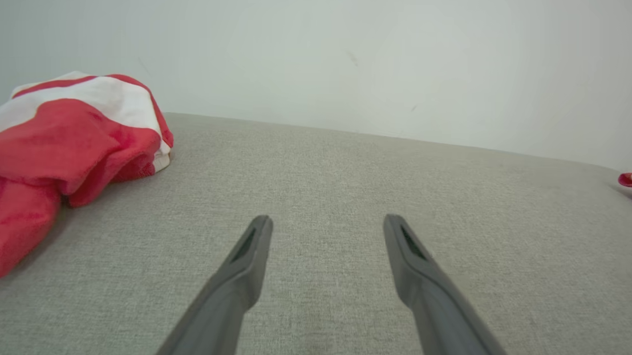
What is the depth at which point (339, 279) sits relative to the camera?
19.0 centimetres

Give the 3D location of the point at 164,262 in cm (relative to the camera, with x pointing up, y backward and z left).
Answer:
(-5.6, -18.3, 9.9)

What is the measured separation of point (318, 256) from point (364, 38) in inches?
19.69

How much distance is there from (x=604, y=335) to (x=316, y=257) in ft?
0.684

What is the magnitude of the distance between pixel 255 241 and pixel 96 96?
210mm

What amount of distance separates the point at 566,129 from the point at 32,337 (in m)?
1.004

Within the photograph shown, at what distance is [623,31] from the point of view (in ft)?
1.902

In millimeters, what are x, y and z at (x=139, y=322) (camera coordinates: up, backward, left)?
(-80, -151, 97)

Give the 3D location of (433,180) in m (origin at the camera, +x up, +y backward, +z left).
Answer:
(-0.004, -0.320, -0.133)

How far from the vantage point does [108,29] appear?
0.523m

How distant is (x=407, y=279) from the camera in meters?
0.076

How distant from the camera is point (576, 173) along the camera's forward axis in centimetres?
44.3

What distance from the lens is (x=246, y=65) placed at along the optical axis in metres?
0.571

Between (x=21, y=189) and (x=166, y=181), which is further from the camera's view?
(x=166, y=181)

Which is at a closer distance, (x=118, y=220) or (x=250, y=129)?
(x=118, y=220)

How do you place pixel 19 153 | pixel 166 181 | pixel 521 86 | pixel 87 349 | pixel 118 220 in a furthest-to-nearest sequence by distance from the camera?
pixel 521 86 → pixel 166 181 → pixel 118 220 → pixel 19 153 → pixel 87 349

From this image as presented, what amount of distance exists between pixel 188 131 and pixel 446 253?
31.6 centimetres

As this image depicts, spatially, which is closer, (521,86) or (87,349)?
(87,349)

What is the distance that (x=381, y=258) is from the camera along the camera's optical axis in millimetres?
209

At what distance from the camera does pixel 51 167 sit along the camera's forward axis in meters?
0.170

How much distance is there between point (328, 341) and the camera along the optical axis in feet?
0.511

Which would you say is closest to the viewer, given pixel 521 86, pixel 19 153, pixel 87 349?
pixel 87 349

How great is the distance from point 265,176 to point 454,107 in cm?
55.2
